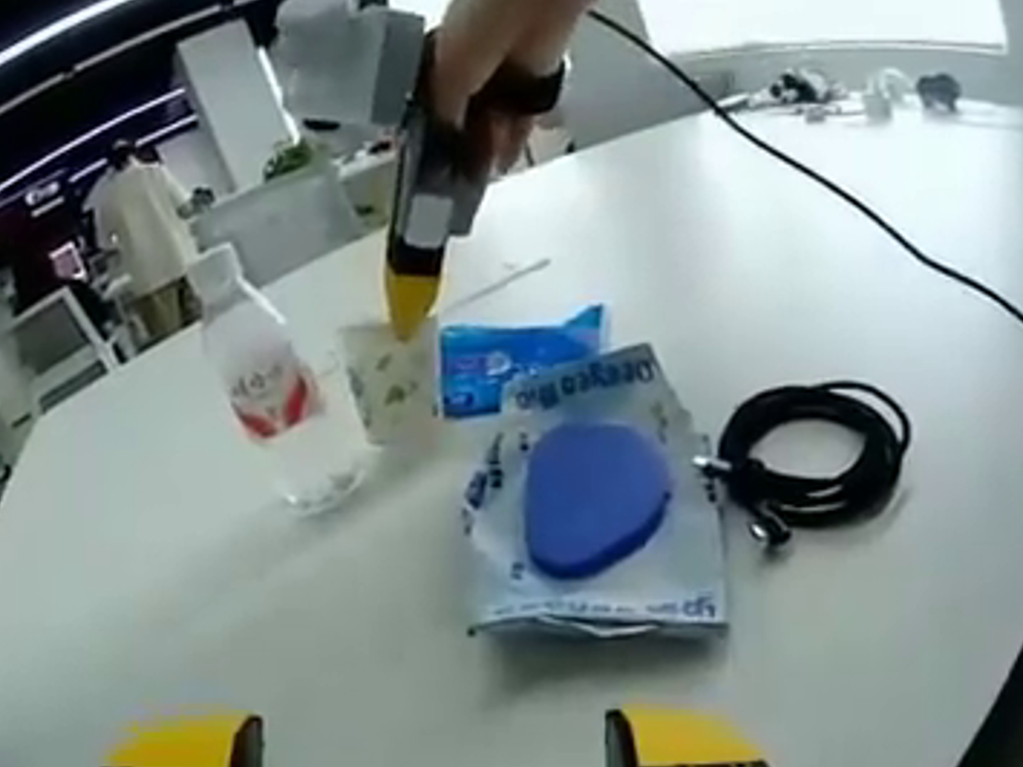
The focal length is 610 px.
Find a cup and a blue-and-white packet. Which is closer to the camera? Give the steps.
Cup: pixel (393, 376), depth ≈ 37.5 cm
Blue-and-white packet: pixel (667, 586), depth ≈ 24.0 cm
Comparison: 24.0 < 37.5
Answer: blue-and-white packet
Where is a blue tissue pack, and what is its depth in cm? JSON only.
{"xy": [482, 356], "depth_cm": 45.0}
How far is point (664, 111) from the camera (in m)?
2.510
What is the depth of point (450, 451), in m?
0.400
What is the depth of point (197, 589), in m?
0.364
